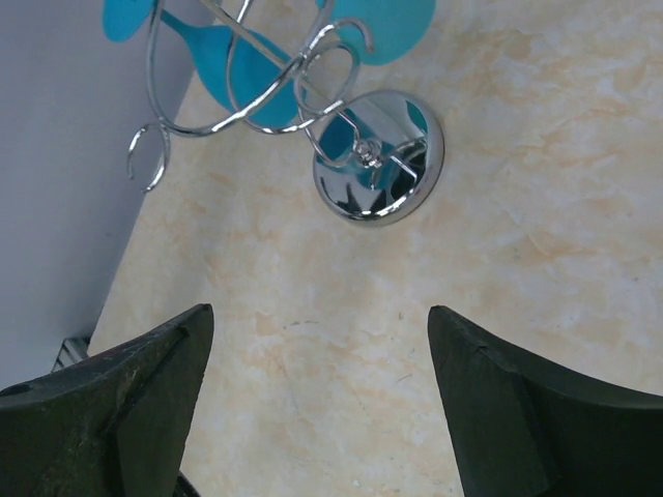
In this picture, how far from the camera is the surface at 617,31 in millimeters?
339 mm
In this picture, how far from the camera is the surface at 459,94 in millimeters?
404 mm
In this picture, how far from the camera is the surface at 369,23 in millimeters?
304 mm
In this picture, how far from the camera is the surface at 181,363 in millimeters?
114 mm
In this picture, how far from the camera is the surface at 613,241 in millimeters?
322 mm
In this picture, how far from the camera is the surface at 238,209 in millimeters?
545 mm
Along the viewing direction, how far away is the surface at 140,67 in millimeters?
630 mm
